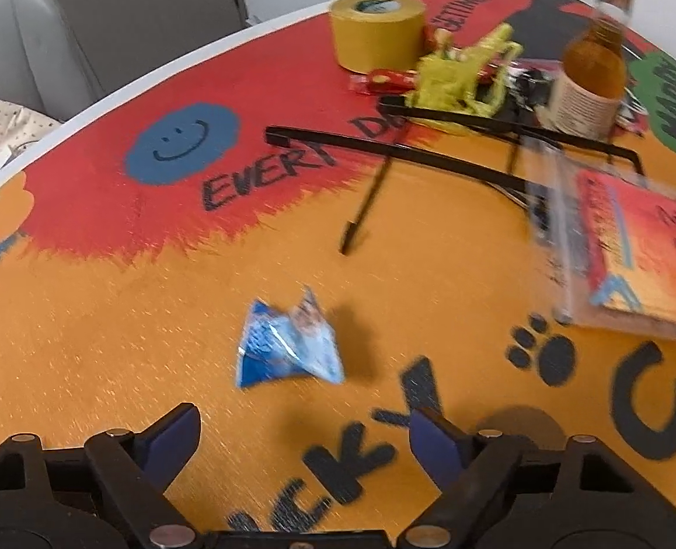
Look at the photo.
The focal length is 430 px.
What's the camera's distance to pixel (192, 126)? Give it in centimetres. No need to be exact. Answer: The depth is 33 centimetres.
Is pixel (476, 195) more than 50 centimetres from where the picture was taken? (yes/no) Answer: No
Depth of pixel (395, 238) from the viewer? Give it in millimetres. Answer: The depth is 252 millimetres.
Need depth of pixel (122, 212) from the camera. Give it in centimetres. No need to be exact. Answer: About 28 centimetres from the camera.
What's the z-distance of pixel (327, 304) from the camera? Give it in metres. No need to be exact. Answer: That's 0.23 metres.
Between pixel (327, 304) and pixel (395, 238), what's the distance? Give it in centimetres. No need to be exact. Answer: 6 centimetres
